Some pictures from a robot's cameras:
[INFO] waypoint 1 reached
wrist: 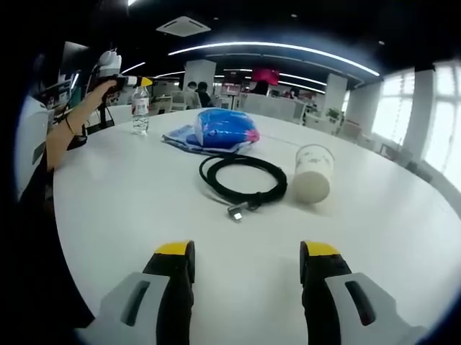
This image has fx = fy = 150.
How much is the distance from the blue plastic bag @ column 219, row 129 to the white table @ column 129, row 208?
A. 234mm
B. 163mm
A
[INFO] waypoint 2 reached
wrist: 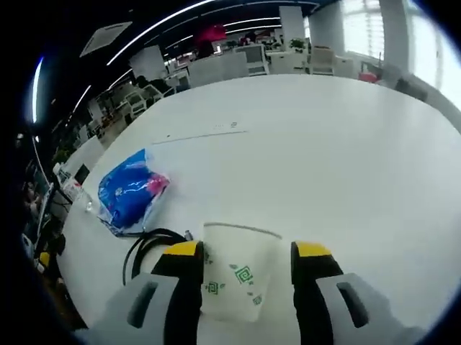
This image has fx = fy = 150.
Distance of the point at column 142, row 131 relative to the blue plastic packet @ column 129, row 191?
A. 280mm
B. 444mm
B
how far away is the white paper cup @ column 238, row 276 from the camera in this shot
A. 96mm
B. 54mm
A
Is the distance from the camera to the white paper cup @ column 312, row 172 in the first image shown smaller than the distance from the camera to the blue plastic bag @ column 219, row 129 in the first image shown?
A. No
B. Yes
B
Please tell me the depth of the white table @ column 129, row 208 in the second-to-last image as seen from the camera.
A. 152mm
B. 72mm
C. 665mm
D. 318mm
A
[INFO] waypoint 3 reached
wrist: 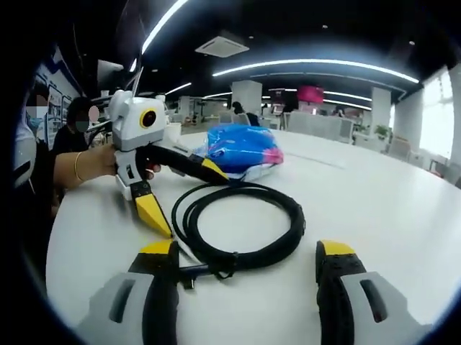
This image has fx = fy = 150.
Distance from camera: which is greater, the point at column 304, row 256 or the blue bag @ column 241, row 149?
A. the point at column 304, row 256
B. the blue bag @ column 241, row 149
B
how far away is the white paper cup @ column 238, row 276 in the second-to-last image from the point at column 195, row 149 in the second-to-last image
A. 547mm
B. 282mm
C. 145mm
B
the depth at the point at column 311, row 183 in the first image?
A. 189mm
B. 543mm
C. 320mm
A
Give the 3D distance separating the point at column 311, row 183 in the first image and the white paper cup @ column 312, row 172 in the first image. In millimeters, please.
16mm.
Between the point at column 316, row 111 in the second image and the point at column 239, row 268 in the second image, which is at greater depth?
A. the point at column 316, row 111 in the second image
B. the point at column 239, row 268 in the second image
A
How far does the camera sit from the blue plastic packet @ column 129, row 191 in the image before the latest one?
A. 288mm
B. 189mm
B
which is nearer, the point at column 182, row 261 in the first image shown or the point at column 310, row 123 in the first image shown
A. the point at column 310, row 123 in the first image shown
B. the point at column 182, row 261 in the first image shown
B
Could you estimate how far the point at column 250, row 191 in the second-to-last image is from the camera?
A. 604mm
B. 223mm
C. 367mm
B
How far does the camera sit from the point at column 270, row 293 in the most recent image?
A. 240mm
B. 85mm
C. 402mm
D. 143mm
B
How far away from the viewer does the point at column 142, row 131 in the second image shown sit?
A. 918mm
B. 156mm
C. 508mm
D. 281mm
C
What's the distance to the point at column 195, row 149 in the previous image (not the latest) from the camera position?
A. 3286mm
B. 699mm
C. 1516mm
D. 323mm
D
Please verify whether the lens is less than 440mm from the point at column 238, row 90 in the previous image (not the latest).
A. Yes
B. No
B
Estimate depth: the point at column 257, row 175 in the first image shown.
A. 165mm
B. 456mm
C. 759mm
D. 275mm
D
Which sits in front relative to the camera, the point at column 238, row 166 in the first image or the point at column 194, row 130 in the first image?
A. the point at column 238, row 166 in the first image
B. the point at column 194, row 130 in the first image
A
